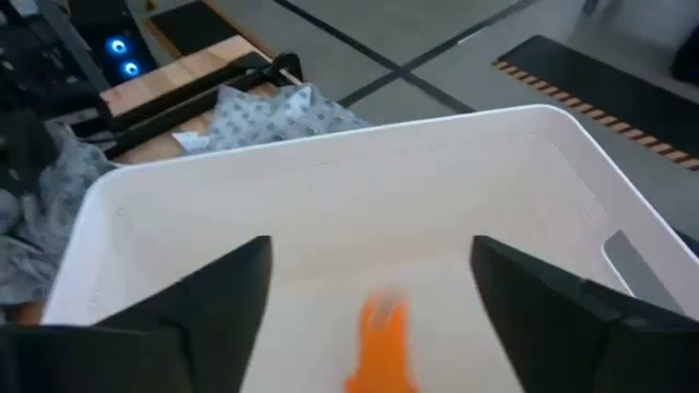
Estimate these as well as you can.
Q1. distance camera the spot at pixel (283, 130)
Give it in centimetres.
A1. It's roughly 51 cm from the lens.

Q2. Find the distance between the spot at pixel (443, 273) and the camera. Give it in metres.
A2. Roughly 0.42 m.

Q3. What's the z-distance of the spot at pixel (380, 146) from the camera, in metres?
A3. Its depth is about 0.29 m.

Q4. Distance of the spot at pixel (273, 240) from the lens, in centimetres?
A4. I'd estimate 36 cm.

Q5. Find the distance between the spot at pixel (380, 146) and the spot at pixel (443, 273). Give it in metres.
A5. approx 0.20 m

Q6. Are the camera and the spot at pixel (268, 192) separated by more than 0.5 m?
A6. nope

